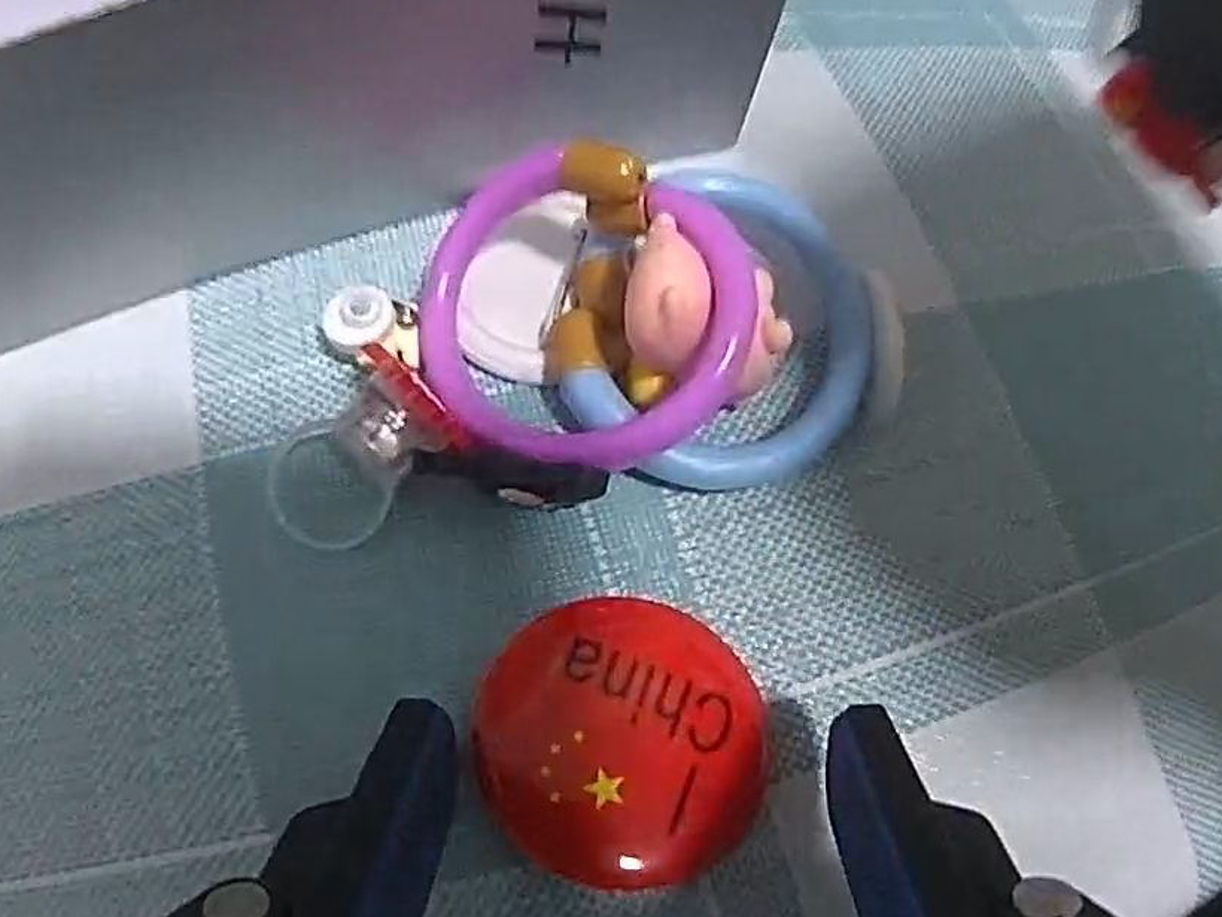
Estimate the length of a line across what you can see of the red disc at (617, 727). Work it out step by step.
True size ≈ 4.1 cm
Endpoints: (617, 597), (617, 889)
Apparent size = 889 - 597 = 292 px
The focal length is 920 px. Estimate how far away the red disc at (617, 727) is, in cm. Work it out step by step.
Depth = focal length × true size / apparent size = 920 × 4.1 / 292 = 12.9 cm
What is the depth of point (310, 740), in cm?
12.4
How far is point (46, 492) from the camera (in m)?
0.130
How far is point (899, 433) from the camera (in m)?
0.158
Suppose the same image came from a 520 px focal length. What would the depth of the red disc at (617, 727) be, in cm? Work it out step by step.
Depth = focal length × true size / apparent size = 520 × 4.1 / 292 = 7.3 cm
